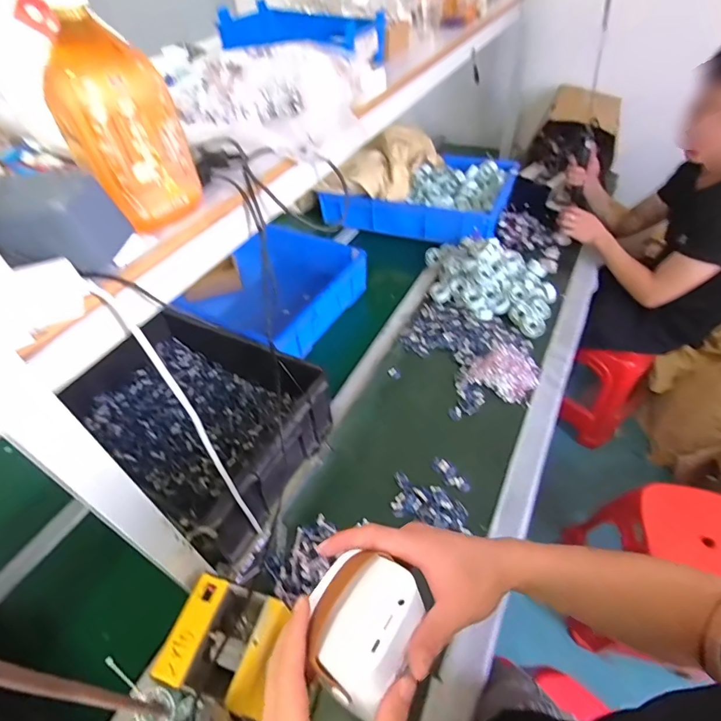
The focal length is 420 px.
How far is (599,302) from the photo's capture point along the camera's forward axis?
1.401 meters

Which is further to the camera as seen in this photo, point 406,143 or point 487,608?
point 406,143

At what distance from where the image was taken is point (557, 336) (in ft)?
3.562

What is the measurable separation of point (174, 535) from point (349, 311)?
3.214 ft

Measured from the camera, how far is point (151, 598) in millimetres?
750

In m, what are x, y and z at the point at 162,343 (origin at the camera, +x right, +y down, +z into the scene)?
(-0.475, -0.041, 1.007)

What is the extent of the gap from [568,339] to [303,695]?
3.436ft

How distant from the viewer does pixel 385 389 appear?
3.245 ft

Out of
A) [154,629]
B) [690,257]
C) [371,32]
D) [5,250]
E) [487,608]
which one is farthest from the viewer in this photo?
[690,257]

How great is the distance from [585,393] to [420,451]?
129.3 cm

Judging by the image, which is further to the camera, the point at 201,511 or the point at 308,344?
the point at 308,344

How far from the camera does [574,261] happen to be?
57.36 inches

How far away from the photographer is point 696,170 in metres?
1.331

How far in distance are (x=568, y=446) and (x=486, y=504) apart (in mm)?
1258

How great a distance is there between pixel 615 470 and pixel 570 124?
145.3cm

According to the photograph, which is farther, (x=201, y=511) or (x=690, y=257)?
(x=690, y=257)

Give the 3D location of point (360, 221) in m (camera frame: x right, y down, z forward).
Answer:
(0.001, -0.508, 1.526)

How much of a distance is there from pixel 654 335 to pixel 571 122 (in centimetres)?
93.2

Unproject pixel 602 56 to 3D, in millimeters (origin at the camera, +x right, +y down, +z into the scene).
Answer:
(771, -968, 1335)

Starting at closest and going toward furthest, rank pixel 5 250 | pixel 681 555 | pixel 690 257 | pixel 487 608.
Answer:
pixel 487 608 < pixel 5 250 < pixel 681 555 < pixel 690 257

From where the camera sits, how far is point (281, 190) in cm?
62.1

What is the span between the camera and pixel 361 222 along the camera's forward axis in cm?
152.8

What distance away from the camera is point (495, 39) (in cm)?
159.3
